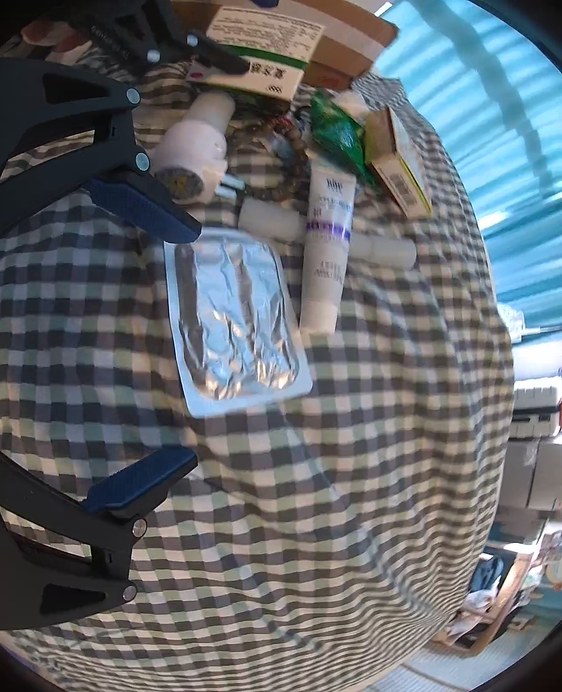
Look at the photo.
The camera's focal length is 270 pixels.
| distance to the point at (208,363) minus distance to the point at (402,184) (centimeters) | -5.2 |
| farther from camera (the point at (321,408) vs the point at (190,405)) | point at (321,408) |
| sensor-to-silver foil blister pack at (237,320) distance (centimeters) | 12.6 |
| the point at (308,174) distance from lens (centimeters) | 16.0 |
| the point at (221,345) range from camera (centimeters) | 12.0 |
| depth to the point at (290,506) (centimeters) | 12.3 |
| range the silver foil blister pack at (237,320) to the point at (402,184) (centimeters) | 17.4 |
